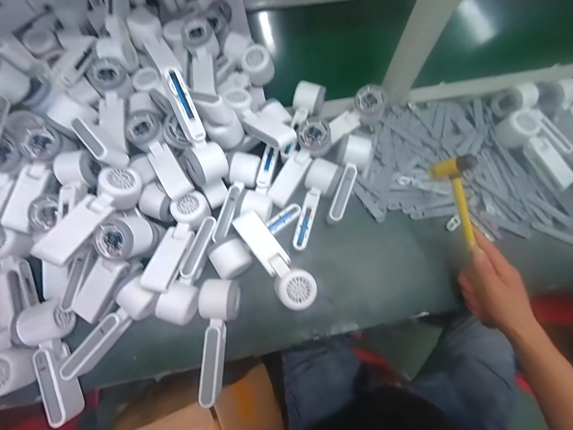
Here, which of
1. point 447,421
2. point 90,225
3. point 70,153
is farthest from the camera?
point 447,421

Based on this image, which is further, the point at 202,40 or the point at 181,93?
the point at 202,40

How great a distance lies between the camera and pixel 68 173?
416 mm

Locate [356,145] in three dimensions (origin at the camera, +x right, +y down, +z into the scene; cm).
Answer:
(12.4, -12.3, 47.7)

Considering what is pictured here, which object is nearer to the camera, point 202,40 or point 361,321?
point 361,321

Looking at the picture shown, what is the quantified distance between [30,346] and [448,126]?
0.79 m

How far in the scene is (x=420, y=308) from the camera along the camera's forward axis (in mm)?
443

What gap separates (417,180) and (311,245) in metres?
0.23

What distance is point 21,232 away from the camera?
0.43 m

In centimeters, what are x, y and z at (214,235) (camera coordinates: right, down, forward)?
(-11.8, 3.4, 44.1)

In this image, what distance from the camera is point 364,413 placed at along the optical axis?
0.54 m

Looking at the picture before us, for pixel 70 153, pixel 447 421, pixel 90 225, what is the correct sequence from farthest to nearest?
pixel 447 421 → pixel 70 153 → pixel 90 225

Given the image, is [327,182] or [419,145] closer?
[327,182]

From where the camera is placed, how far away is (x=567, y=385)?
1.131 feet

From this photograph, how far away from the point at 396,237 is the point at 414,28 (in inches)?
13.40

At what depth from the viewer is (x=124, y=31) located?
49.8cm

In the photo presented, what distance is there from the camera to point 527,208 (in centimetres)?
49.8

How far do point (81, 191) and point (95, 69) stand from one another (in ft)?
0.71

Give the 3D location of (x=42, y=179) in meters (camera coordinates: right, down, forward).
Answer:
(-0.386, -0.056, 0.426)

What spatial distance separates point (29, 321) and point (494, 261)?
0.68m

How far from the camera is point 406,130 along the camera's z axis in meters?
0.53

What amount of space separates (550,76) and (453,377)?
70.7 centimetres

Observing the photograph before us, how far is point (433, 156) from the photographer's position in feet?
1.67
